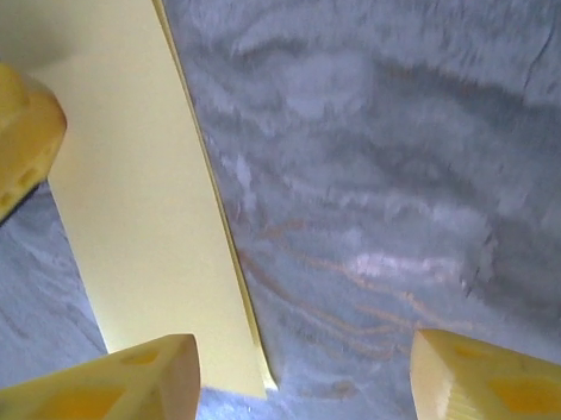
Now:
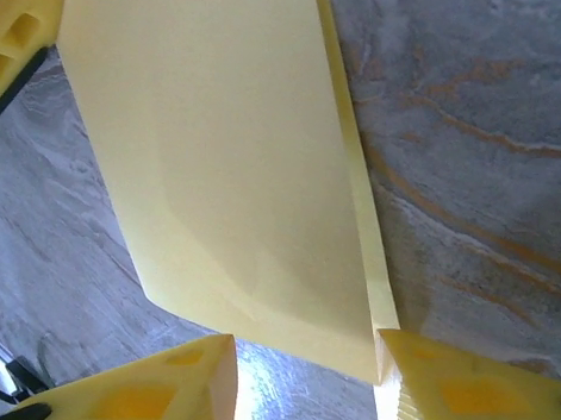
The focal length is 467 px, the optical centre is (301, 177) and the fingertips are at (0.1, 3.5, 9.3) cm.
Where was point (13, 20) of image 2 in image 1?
[23, 174]
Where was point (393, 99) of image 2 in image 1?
[254, 233]
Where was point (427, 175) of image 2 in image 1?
[276, 274]
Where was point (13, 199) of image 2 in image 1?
out of view
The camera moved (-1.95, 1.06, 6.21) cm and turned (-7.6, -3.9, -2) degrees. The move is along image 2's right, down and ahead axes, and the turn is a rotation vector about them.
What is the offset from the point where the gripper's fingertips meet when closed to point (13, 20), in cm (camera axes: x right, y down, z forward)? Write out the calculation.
Match in image 1: (23, 174)
Lens distortion: small
Corrected for the turn = (23, 174) rotated by (7.6, 3.9, 2) degrees = (63, 104)
Shift in y = 104 − 20 = 84 px
Pixels from centre = 104 − 177 = -73 px
Depth = (focal length × move down − pixels from centre × move ahead) / shift = (467 × 1.06 − (-73) × 6.21) / 84 = (495.02 − (-453.33)) / 84 = 948.35 / 84 = 11.3 cm
Right of the camera ≈ -7.1 cm
Down from the camera ≈ -3.9 cm
From the fingertips = (right, down, depth) − fingertips = (-7.1, -3.9, 11.3) − (0.1, 3.5, 9.3) = (-7.2, -7.4, 2.0) cm
Between the fingers? no
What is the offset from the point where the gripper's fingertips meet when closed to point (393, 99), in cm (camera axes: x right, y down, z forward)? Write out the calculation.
Match in image 1: (254, 233)
Lens distortion: small
Corrected for the turn = (254, 233) rotated by (7.6, 3.9, 2) degrees = (285, 170)
Shift in x = 285 − 393 = -108 px
Pixels from centre = 285 − 301 = -16 px
Depth = (focal length × move right − pixels from centre × move ahead) / shift = (467 × (-1.95) − (-16) × 6.21) / (-108) = (-910.65 − (-99.36)) / (-108) = -811.29 / (-108) = 7.5 cm
Right of the camera = (x − centre x) × depth / focal length = (393 − 301) × 7.5 / 467 = 1.5 cm
Down from the camera = (y − centre y) × depth / focal length = (99 − 177) × 7.5 / 467 = -1.3 cm
From the fingertips = (right, down, depth) − fingertips = (1.5, -1.3, 7.5) − (0.1, 3.5, 9.3) = (1.4, -4.8, -1.8) cm
Between the fingers? no
